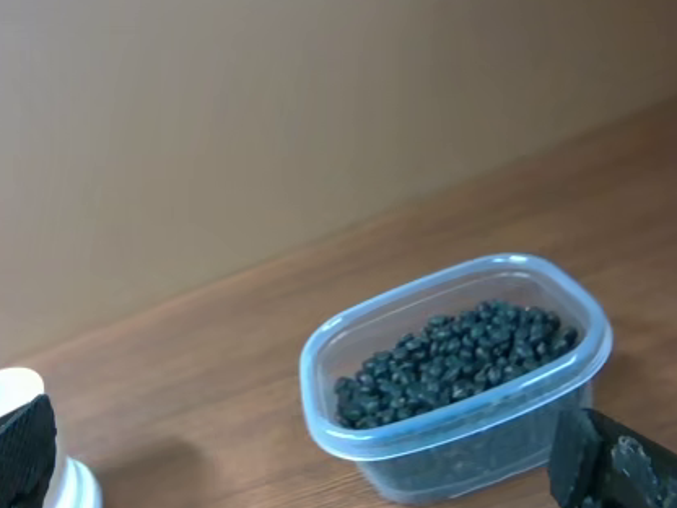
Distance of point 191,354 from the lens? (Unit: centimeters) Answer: Roughly 51.5 cm
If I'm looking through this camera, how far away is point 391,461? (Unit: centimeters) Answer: Roughly 26.3 cm
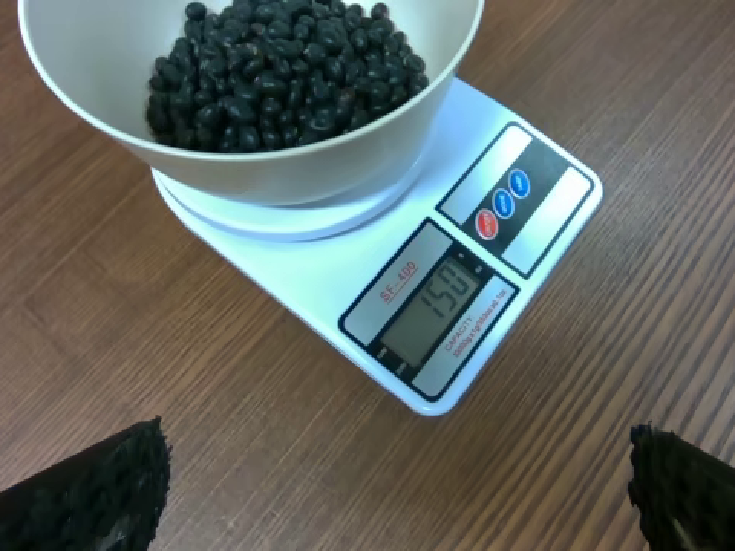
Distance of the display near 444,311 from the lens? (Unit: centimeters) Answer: Roughly 22.4 cm
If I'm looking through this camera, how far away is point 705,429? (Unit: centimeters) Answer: Roughly 21.8 cm
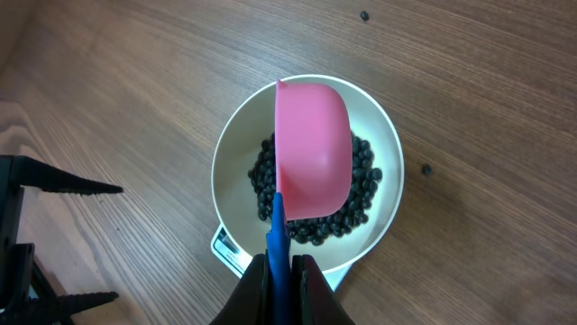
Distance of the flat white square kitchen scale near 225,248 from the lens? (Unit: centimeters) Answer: Roughly 35.4 cm
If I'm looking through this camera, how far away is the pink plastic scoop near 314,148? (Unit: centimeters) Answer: Roughly 12.6 cm
